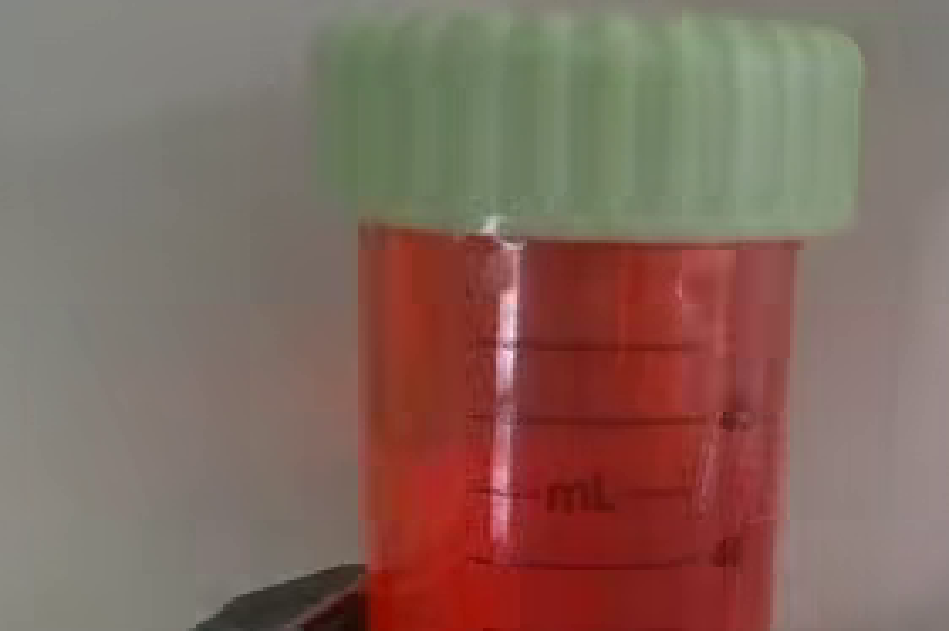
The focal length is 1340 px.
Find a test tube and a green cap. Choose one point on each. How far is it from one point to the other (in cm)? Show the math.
Test tube: at (589, 194), depth ≈ 7.7 cm
Green cap: at (474, 126), depth ≈ 7.7 cm
Difference across the image ≈ 0.8 cm
Depth difference = 7.7 - 7.7 = 0.0 cm
Straight-line distance = √(difference across the image² + depth difference²) = √(0.8² + 0.0²) = 0.8 cm
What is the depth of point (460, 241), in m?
0.08
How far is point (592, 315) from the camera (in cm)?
7.9
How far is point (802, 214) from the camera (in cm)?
8.4
